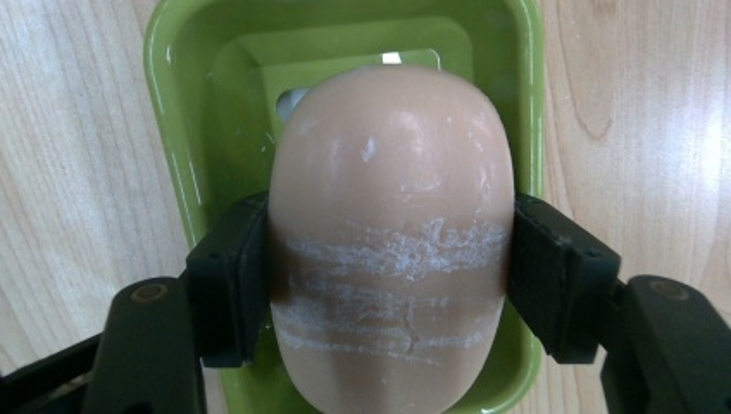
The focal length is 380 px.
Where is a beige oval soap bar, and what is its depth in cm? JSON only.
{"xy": [392, 194], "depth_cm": 6.3}
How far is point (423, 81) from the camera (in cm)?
6.7
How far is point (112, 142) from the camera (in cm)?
11.4
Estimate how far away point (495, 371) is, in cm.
11.3
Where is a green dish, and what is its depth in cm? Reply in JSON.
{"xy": [237, 50], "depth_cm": 10.8}
